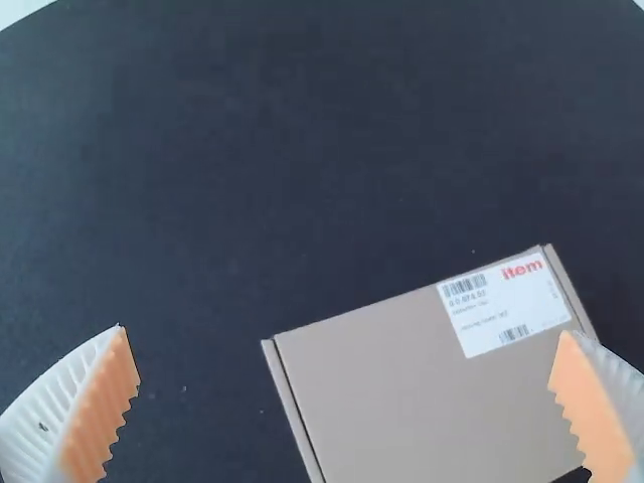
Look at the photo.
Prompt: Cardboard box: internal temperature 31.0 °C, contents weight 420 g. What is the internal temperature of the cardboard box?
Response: 31.0 °C

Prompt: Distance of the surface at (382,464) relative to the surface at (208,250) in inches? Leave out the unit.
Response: 9.0

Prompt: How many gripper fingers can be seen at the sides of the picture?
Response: Two

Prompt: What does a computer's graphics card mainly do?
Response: It produces the images that are shown on the screen.

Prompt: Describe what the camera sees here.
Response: A closed cardboard box with a printed label lies at an angle on a dark surface. Ribbed white and orange gripper fingers show at the left and right edges. Most of the dark surface is otherwise bare, apart from a few small specks.

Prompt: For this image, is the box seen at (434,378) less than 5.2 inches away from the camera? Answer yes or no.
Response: No.

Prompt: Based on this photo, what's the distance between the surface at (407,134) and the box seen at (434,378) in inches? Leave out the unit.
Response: 10.0

